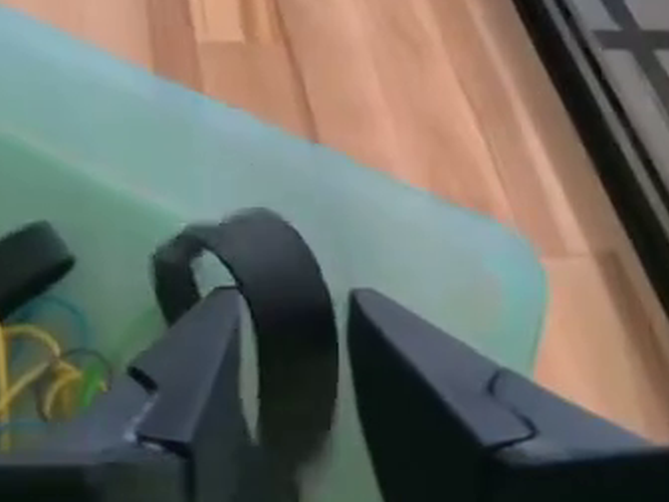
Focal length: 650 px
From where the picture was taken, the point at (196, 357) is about 3.0 inches away.
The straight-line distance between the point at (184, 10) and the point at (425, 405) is 11.2 inches.
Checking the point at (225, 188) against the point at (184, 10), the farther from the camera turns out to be the point at (184, 10).
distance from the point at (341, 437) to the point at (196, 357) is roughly 6.7 inches
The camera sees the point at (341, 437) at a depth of 9.4 inches.
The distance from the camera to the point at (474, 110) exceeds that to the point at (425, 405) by 9.9 inches.
